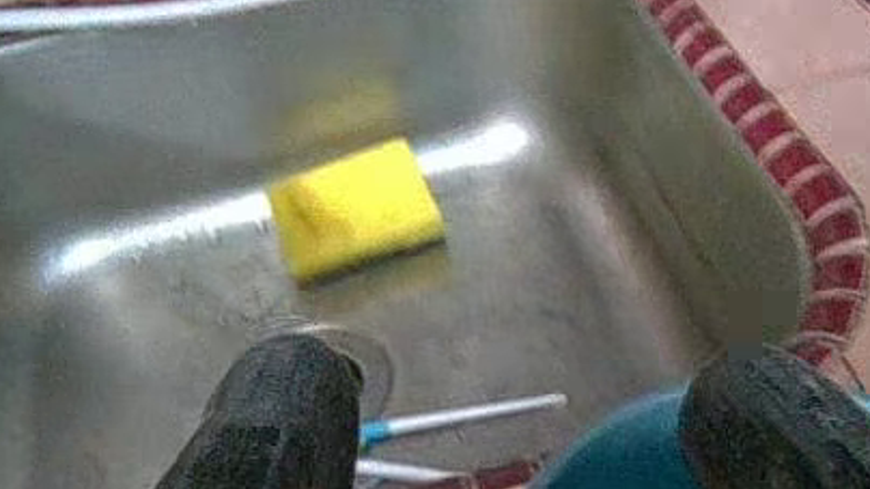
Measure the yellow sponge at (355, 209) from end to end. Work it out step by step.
Physical size ≈ 9.3 cm
Edge pixels: (278, 235), (428, 186)
Size in pixels = √((428 - 278)² + (235 - 186)²) = 158 px
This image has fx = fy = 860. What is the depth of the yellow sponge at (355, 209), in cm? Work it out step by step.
Depth = focal length × physical size / size in pixels = 860 × 9.3 / 158 = 50.6 cm
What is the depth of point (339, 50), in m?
0.477
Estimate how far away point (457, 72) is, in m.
0.502
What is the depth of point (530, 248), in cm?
51.0
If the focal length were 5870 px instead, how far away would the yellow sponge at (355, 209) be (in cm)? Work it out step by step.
Depth = focal length × physical size / size in pixels = 5870 × 9.3 / 158 = 345.5 cm
